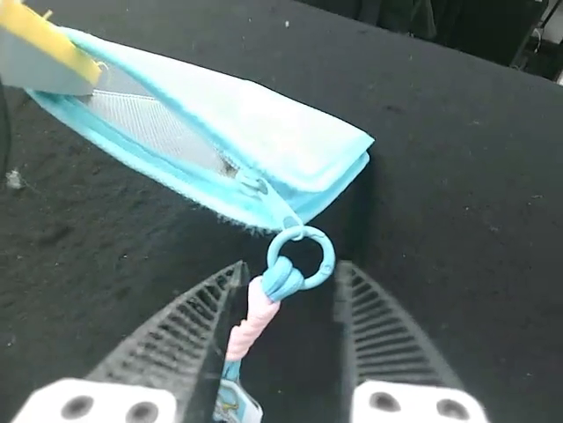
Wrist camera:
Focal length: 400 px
The surface at (34, 163) vs the surface at (461, 80): is the first one nearer the camera?
A: Yes B: No
=> A
The surface at (368, 32) vs the surface at (252, 374): is the first one nearer the camera?
A: No B: Yes
=> A
The surface at (20, 168) vs the surface at (279, 371): is the first one nearer the camera?
A: No B: Yes
=> A
The surface at (382, 172) is how far from the camera?
A: 30.1 centimetres B: 15.6 centimetres
=> A
what is distance between the surface at (34, 163) and the surface at (368, 32)
A: 57.8 centimetres B: 20.1 centimetres C: 34.1 centimetres
=> C
Now find how far the surface at (279, 371) is from the surface at (461, 80).
A: 17.3 centimetres B: 31.1 centimetres C: 56.0 centimetres
=> B
